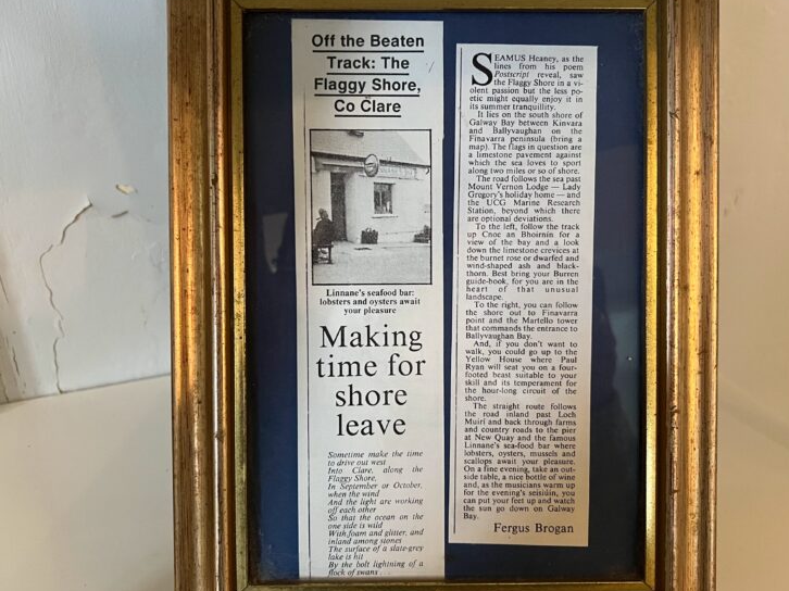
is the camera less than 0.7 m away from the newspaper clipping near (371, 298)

yes

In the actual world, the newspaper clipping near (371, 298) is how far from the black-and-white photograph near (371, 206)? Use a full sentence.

The estimated distance from the black-and-white photograph near (371, 206) to the newspaper clipping near (371, 298) is 0.032 m.

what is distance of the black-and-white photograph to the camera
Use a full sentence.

In this image, the depth of the black-and-white photograph is roughly 0.299 m.

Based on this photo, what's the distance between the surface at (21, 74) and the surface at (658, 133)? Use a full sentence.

distance from the surface at (21, 74) to the surface at (658, 133) is roughly 0.236 m

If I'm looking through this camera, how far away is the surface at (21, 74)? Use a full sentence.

Relative to the camera, the surface at (21, 74) sits at a depth of 0.323 m.

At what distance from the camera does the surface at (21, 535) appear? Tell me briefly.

The surface at (21, 535) sits 0.320 m from the camera.

